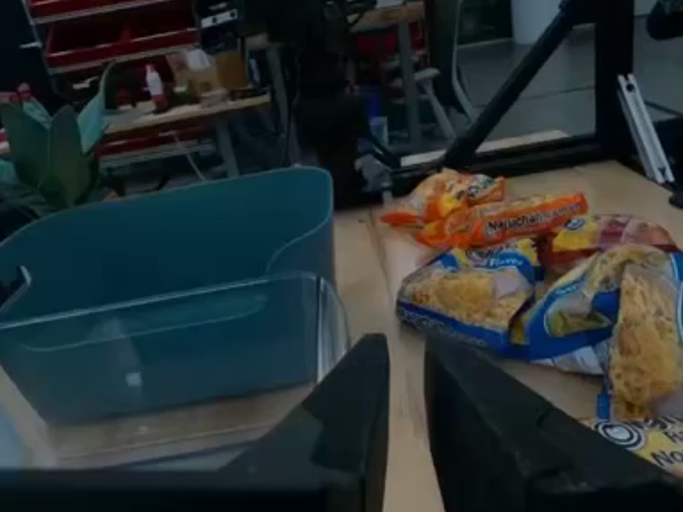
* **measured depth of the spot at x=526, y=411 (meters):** 0.072
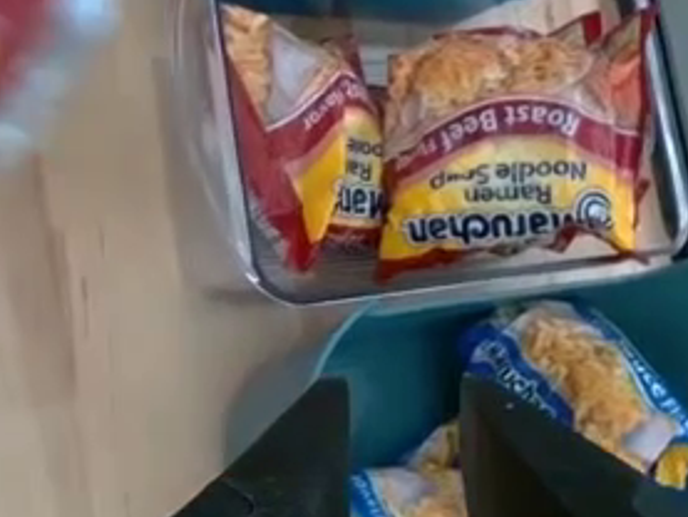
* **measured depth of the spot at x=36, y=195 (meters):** 0.347
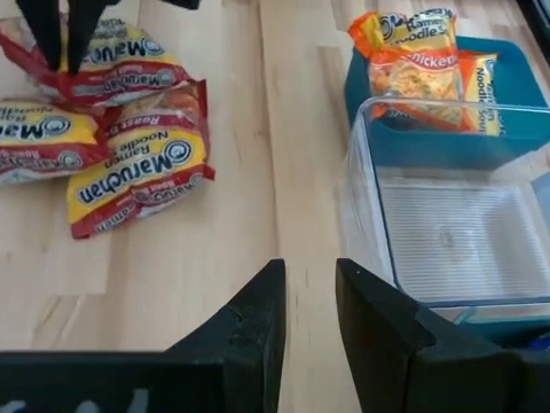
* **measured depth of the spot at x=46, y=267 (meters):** 0.283
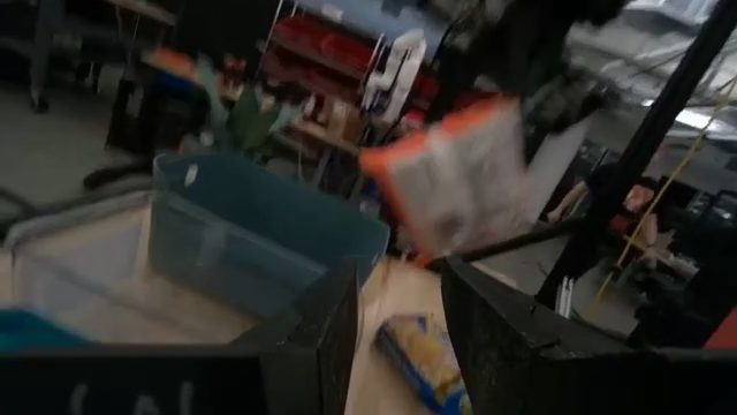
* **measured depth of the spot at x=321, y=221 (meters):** 0.554
